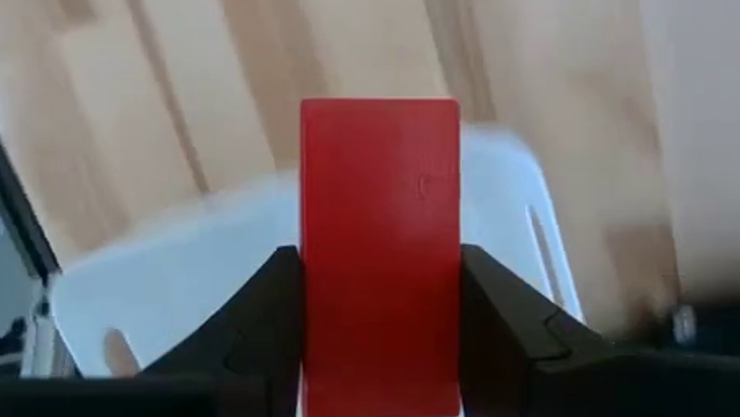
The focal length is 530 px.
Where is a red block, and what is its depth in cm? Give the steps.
Pixel: (379, 196)
Opposite edges: (301, 260), (459, 259)
Apparent span = √((459 - 301)² + (260 - 259)²) = 158 px
Actual span ≈ 2.9 cm
Depth = focal length · actual span / apparent span = 530 · 2.9 / 158 = 9.7 cm
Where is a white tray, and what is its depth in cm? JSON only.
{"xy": [174, 277], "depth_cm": 21.7}
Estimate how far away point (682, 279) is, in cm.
26.2
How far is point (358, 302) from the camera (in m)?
0.096
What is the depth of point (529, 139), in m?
0.249
